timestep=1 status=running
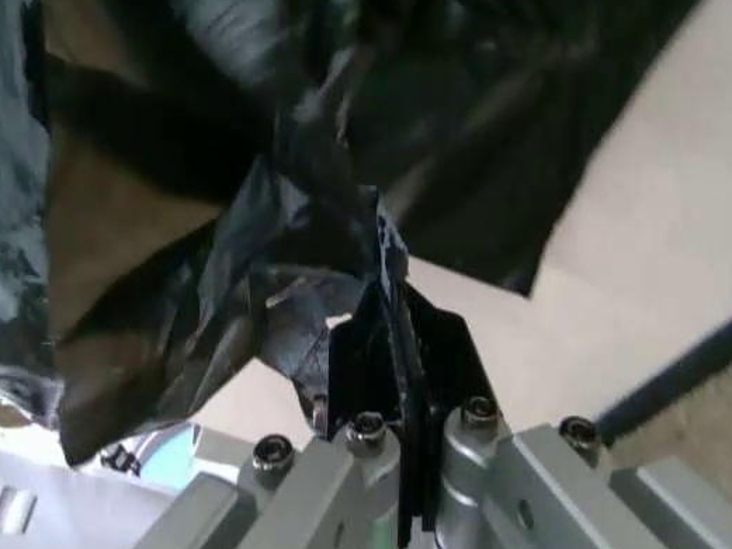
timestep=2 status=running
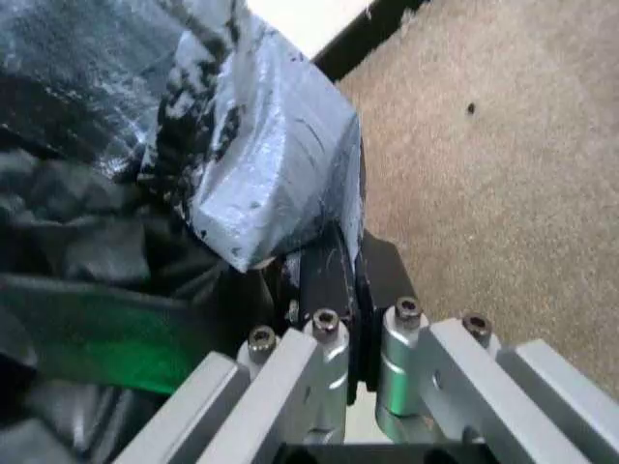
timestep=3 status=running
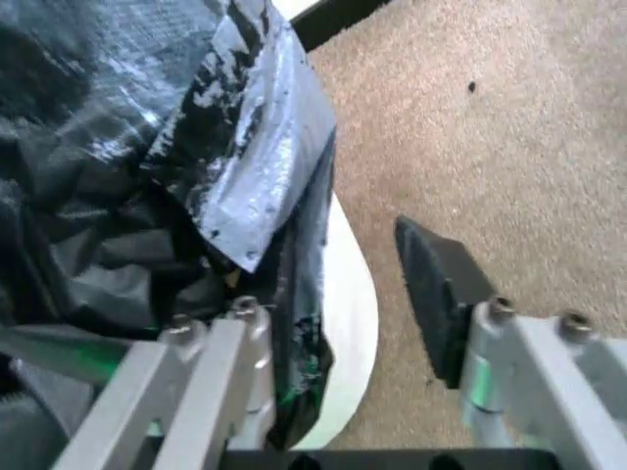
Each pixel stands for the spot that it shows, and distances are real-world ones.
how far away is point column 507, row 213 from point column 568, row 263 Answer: 5.8cm or so.
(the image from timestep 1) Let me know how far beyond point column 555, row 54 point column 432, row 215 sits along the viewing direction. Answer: The gap is 7.5cm.
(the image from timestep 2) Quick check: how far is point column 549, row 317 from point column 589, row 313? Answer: Estimated: 2.5cm.
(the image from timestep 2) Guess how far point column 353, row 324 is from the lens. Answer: The depth is 9.4cm.
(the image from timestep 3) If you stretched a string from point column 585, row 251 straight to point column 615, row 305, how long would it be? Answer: Best guess: 3.8cm.
